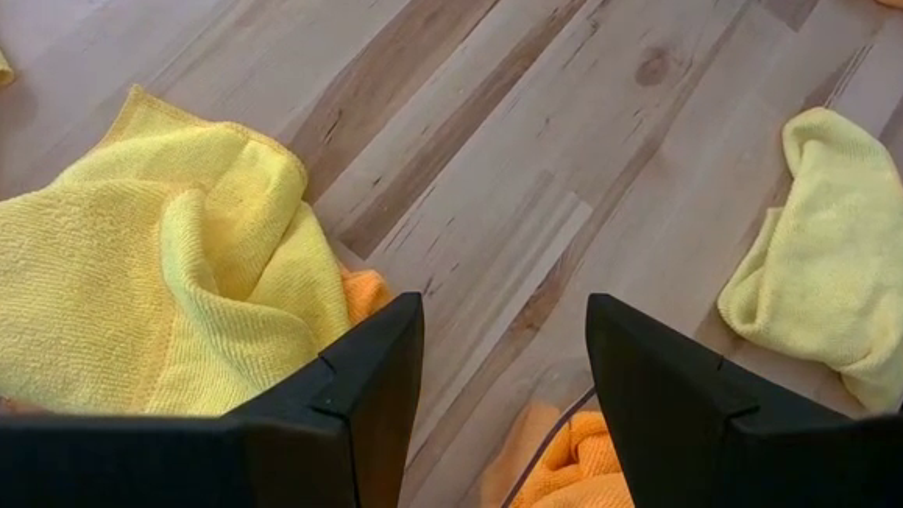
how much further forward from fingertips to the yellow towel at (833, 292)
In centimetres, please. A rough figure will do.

16 cm

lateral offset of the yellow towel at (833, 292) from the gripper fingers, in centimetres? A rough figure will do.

right: 20 cm

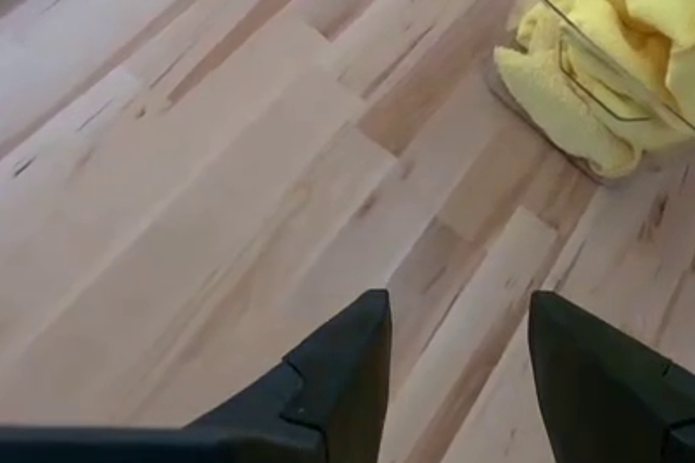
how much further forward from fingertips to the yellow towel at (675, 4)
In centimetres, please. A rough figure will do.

27 cm

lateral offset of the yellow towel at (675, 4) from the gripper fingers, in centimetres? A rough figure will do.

right: 15 cm

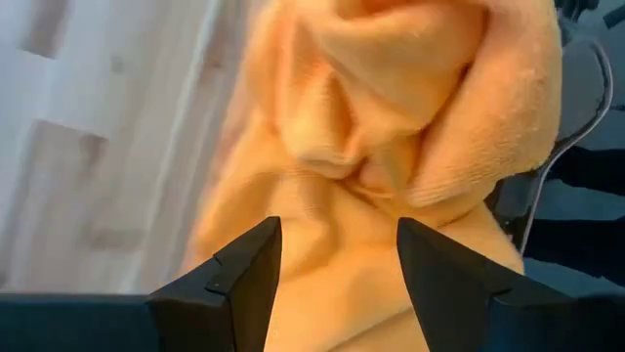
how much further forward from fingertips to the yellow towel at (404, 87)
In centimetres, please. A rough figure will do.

2 cm

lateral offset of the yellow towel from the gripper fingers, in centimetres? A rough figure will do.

right: 2 cm

